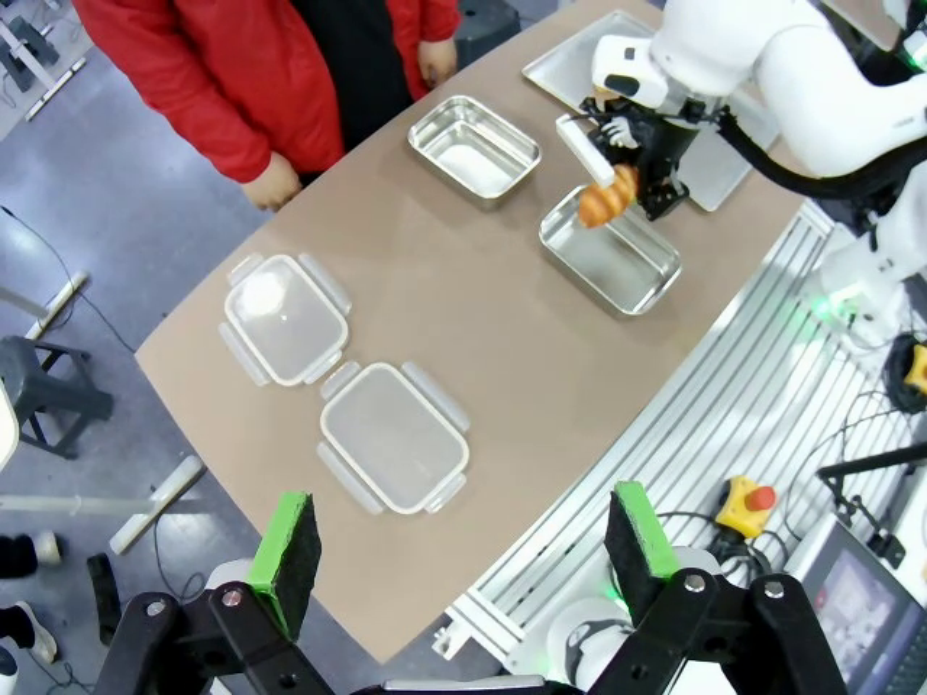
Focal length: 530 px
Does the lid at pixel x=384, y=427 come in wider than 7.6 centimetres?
Yes.
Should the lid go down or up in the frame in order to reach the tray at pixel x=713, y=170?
up
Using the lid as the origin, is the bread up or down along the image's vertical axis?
up
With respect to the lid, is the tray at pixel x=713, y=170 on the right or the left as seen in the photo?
right
